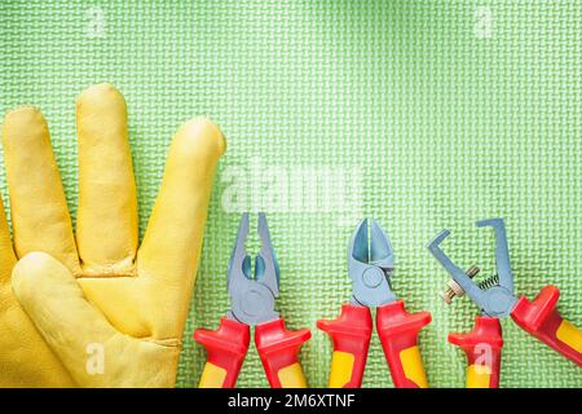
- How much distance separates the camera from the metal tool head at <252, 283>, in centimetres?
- It's about 60 centimetres away.
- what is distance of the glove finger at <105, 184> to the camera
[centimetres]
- Roughly 60 centimetres from the viewpoint.
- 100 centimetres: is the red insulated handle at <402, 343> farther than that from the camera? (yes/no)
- No
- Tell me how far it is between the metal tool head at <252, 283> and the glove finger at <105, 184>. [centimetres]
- Approximately 9 centimetres.
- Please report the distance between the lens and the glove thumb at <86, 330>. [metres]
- It's 0.58 metres away.
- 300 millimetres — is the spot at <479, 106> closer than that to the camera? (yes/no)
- No
